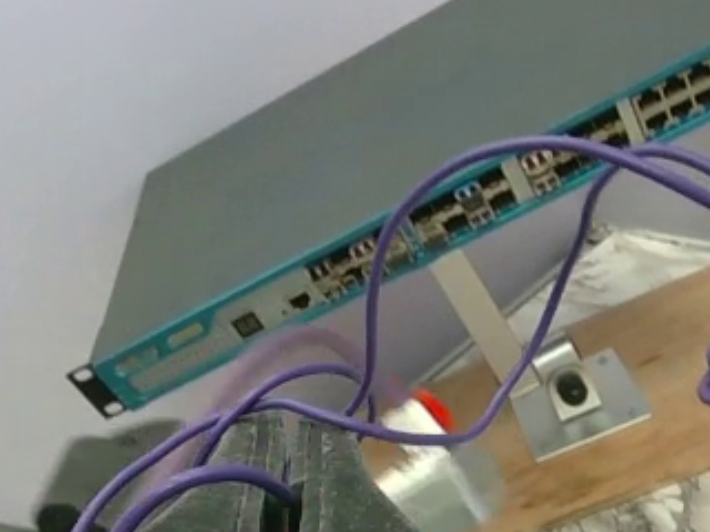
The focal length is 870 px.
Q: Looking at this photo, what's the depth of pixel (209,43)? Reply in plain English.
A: Pixel (209,43) has a depth from the camera of 76.7 cm.
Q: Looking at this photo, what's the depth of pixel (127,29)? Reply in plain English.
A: Pixel (127,29) has a depth from the camera of 73.1 cm.
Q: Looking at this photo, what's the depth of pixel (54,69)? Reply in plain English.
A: Pixel (54,69) has a depth from the camera of 70.8 cm.
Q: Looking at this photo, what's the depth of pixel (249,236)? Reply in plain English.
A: Pixel (249,236) has a depth from the camera of 55.9 cm.
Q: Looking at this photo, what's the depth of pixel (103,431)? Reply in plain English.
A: Pixel (103,431) has a depth from the camera of 77.6 cm.
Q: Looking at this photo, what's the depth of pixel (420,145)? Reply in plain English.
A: Pixel (420,145) has a depth from the camera of 53.6 cm.
